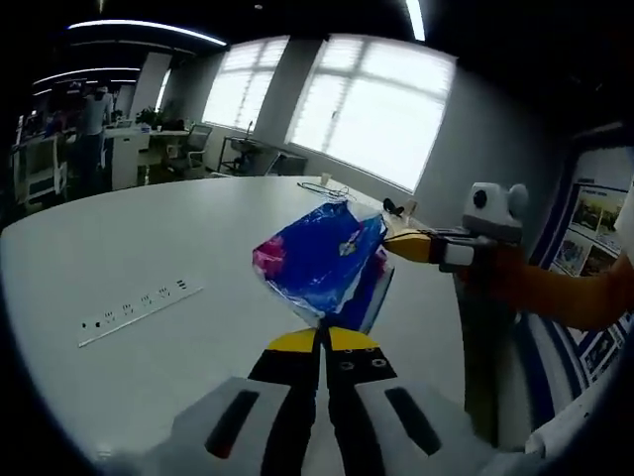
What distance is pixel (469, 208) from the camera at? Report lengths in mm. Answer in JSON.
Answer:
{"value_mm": 223}
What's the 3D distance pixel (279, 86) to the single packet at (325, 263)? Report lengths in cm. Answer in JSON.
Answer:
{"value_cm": 316.1}
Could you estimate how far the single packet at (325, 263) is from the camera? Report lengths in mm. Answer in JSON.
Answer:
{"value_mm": 141}
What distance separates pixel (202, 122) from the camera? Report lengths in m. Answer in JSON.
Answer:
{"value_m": 3.352}
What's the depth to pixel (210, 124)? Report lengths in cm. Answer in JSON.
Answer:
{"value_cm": 319.8}
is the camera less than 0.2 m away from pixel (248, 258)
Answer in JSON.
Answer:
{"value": false}
